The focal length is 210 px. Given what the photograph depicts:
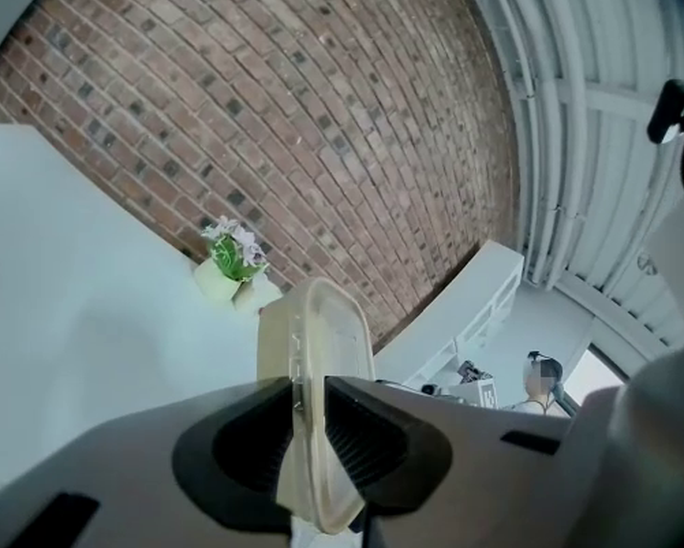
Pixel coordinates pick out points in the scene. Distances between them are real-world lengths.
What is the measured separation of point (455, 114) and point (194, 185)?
1046 millimetres

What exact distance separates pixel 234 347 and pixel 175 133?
56.6 centimetres

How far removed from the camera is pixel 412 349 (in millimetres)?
1103

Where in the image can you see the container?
[317,350]

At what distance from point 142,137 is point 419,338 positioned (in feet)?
4.659

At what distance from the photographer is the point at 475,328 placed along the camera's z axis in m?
1.125

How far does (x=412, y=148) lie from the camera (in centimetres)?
71.9

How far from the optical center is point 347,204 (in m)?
0.706

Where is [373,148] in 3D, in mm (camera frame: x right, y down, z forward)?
(116, -428, 648)

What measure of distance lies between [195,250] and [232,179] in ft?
0.793

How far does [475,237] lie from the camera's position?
1.237m

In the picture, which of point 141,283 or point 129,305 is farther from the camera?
point 141,283

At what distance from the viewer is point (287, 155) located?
1.756 feet

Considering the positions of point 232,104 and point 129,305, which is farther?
point 232,104

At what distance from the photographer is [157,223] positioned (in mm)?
434

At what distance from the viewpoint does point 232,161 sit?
47.2 cm

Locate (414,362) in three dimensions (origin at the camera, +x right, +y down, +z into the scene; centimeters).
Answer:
(40.0, 47.7, 105.9)

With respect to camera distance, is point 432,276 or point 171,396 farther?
point 432,276
